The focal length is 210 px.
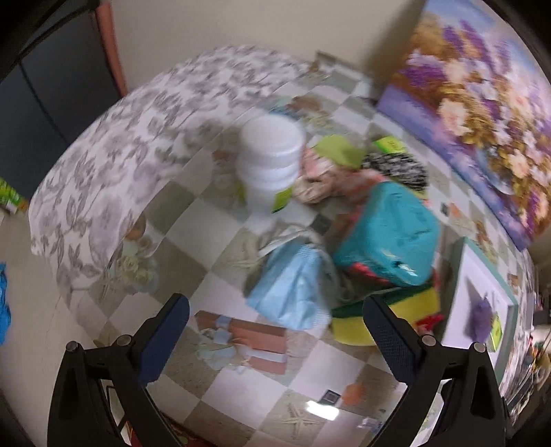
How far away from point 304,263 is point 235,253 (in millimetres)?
72

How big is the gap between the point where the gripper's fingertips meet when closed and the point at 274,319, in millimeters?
64

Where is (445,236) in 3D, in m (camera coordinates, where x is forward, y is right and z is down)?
(0.256, 0.272, 0.000)

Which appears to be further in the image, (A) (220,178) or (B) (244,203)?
(A) (220,178)

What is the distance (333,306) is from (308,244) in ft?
0.234

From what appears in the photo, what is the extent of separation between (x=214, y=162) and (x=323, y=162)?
0.458ft

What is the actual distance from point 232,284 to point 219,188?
0.114 meters

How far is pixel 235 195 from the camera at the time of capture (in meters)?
0.243

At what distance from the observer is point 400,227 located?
0.491 ft

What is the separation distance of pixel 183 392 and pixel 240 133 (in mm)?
251

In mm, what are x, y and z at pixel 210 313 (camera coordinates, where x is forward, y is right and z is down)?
(194, -63, 78)

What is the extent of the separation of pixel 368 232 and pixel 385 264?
0.094 feet

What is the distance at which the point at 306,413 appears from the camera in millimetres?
163

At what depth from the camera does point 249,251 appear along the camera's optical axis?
0.221m

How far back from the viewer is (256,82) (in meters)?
0.340

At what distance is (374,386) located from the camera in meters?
0.177

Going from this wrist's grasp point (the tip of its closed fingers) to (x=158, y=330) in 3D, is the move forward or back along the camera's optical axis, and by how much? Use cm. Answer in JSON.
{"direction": "back", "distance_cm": 5.8}

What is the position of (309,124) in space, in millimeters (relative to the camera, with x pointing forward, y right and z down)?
(301, 56, -179)

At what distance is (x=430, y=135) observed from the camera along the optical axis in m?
0.311

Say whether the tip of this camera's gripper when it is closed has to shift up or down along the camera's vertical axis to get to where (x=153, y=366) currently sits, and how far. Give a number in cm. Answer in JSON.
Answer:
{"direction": "down", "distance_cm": 1.7}

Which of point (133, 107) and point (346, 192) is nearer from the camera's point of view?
point (346, 192)

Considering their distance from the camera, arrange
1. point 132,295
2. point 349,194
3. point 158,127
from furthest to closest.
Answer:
point 158,127, point 349,194, point 132,295

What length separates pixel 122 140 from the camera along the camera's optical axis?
26.4 cm

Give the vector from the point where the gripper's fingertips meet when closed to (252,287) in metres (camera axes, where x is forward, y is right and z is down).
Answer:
(0.077, -0.022, 0.017)

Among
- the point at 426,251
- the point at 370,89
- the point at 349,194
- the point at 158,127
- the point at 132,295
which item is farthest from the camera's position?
the point at 370,89

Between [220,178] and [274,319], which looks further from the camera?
[220,178]

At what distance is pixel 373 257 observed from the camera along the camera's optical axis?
0.492ft
